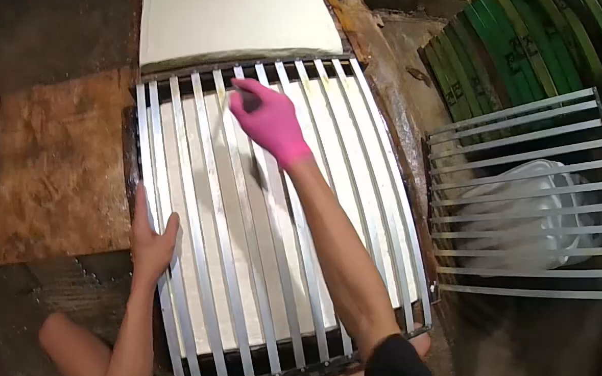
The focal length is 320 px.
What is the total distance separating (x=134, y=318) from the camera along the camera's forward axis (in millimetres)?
361

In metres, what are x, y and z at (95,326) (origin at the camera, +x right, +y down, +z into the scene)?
(-0.492, 0.344, 0.596)

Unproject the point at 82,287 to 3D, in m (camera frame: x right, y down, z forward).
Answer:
(-0.558, 0.256, 0.639)

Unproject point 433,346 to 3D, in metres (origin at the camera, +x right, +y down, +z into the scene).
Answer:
(0.441, 0.465, 0.828)

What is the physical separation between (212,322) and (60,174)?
65.0 centimetres

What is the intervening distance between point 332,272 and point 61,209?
74.7 centimetres

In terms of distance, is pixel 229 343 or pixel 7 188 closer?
pixel 229 343

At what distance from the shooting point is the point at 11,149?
0.660 metres

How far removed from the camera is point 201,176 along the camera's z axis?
0.523 meters

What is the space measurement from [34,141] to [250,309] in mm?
829

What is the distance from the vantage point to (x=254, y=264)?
0.501 metres

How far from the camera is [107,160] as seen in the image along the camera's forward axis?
2.461 ft

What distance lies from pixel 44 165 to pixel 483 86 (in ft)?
4.712

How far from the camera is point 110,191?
0.730 metres

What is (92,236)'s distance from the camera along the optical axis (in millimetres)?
679

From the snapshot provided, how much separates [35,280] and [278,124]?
77.2cm

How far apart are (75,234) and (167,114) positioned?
0.448 meters

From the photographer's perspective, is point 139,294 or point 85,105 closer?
point 139,294

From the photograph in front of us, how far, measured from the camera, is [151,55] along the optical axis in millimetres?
577

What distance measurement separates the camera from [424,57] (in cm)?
116.2

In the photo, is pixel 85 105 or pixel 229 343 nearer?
pixel 229 343

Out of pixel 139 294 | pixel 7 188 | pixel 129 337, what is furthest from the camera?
pixel 7 188

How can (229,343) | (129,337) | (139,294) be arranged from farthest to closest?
(229,343)
(139,294)
(129,337)
